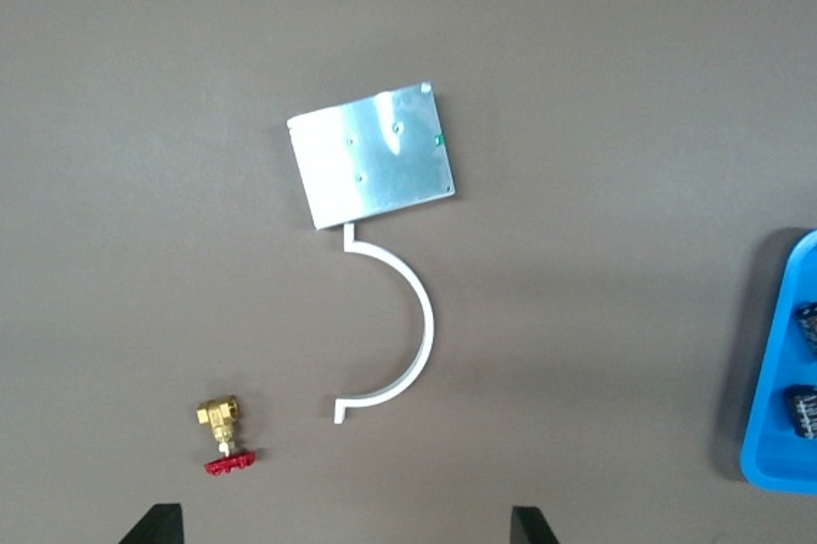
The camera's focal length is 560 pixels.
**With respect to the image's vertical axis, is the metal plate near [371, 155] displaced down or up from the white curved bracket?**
Up

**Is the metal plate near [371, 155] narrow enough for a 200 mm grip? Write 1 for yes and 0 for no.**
1

